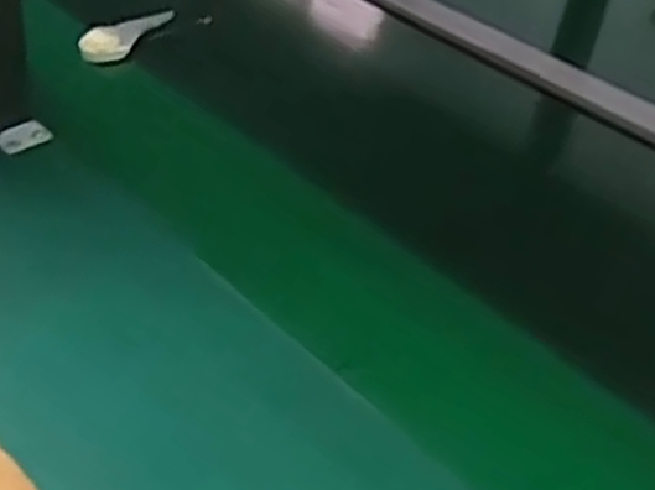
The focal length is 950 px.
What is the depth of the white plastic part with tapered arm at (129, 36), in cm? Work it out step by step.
Endpoints: (78, 40), (173, 18)
Physical size ~ 9.5 cm
Size in pixels = sqrt((173 - 78)**2 + (40 - 18)**2) = 98 px
Depth = focal length * physical size / size in pixels = 950 * 9.5 / 98 = 92.1 cm
